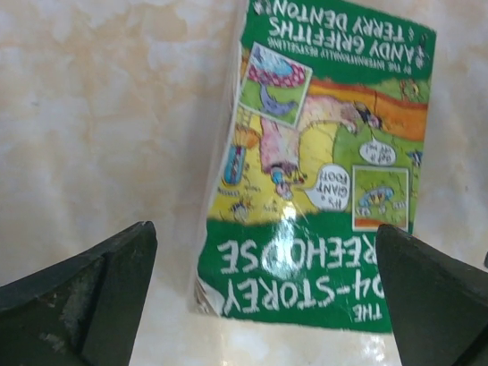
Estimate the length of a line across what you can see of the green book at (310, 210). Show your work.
Actual size ≈ 19.3 cm
Endpoints: (289, 322), (351, 3)
Size in pixels = √((351 - 289)² + (322 - 3)²) = 325 px
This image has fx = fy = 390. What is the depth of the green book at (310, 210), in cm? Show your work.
Distance from the camera = focal length · actual size / size in pixels = 390 · 19.3 / 325 = 23.2 cm
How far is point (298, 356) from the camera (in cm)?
24.4
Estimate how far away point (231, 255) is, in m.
0.207
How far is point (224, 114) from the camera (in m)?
0.220
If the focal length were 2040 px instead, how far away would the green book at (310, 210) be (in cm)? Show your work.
Distance from the camera = focal length · actual size / size in pixels = 2040 · 19.3 / 325 = 121.1 cm
